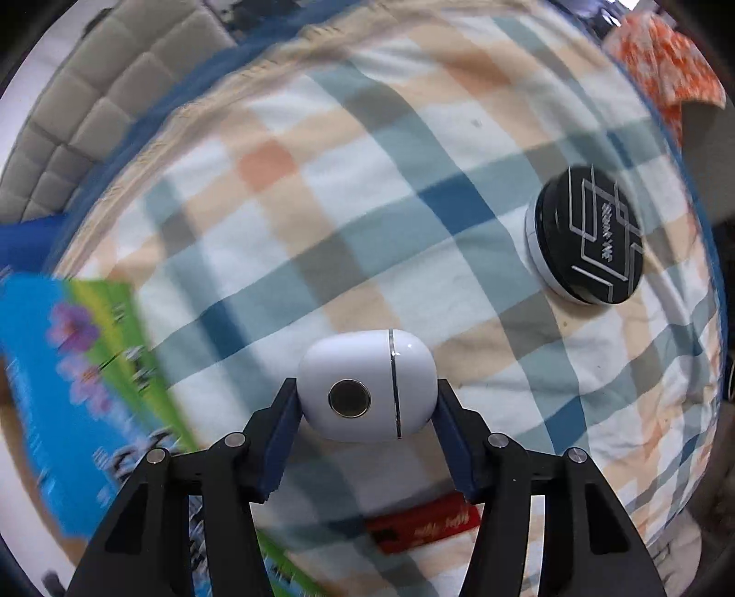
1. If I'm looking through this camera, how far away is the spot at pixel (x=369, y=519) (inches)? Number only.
5.6
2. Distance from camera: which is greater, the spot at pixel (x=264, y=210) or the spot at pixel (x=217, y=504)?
spot at pixel (x=264, y=210)
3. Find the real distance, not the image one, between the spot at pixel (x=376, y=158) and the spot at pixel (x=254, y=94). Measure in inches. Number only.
4.0
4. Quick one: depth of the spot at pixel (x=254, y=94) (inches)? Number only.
5.3
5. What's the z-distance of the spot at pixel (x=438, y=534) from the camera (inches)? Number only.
5.2
